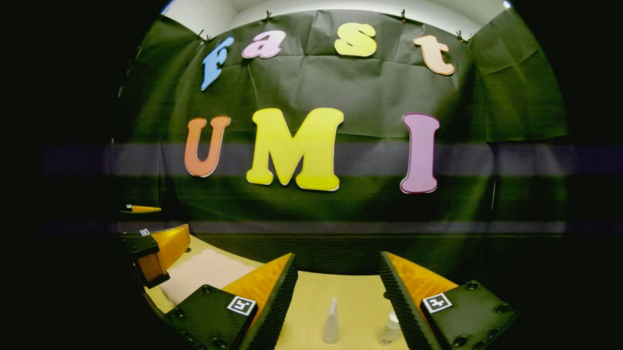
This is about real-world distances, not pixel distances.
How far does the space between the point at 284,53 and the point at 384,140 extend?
2.192 feet

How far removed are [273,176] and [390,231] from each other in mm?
534

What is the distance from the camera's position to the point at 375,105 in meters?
0.73

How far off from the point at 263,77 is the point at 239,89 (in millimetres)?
135

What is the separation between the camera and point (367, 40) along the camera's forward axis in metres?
0.72

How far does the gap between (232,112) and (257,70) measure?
0.25 m

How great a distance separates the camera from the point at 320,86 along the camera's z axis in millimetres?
771

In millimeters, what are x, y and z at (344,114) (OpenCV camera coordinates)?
(123, -270, 749)

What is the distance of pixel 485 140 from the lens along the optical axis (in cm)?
66.2

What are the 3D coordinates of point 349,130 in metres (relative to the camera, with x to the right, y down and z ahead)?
(0.143, -0.195, 0.744)

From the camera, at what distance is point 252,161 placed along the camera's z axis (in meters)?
0.83

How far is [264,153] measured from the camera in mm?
811

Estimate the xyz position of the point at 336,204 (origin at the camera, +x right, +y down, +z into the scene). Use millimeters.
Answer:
(97, 125, 760)

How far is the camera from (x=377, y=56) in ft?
2.38

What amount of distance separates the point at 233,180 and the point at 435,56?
1.15 m

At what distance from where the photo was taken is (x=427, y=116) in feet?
2.26

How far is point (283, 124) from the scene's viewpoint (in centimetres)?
80.0

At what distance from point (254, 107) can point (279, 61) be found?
286 mm
